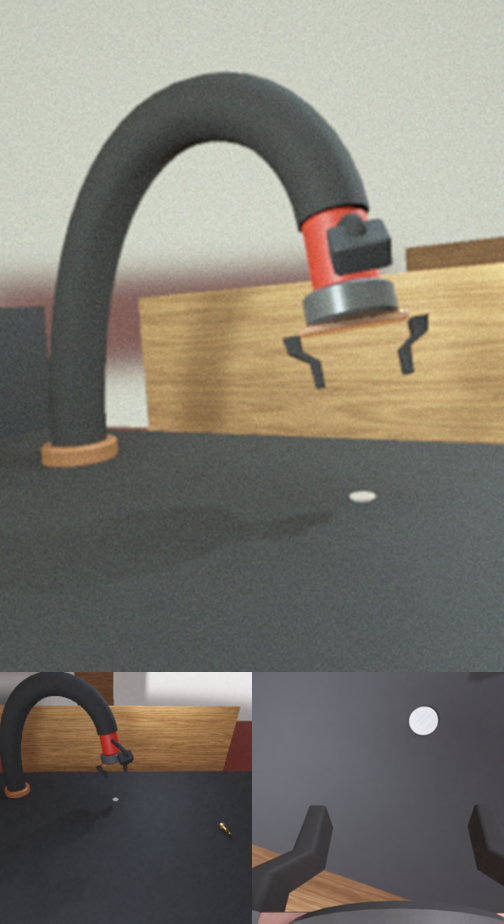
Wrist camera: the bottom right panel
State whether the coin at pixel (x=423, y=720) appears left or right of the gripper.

right

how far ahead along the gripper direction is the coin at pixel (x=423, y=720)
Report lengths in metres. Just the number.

0.095

